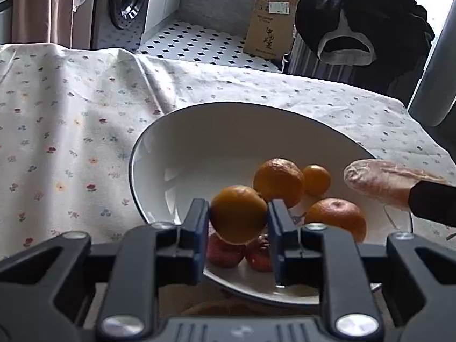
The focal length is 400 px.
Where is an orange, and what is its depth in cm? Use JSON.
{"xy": [279, 178], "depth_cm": 27.8}
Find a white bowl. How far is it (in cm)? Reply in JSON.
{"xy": [201, 149], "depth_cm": 31.6}
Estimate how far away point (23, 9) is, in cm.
102.6
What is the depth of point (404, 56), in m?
1.13
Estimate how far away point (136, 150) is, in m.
0.26
